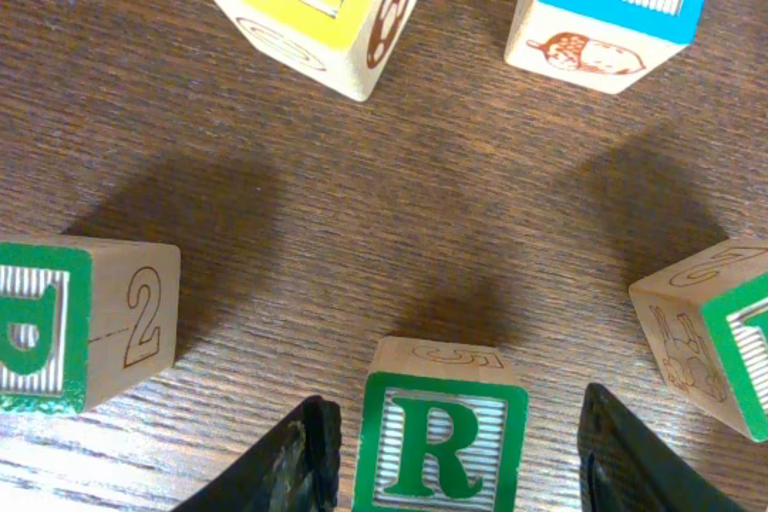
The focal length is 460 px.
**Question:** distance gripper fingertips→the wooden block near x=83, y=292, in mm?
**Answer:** 70 mm away.

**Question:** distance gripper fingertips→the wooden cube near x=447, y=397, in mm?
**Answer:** 15 mm away.

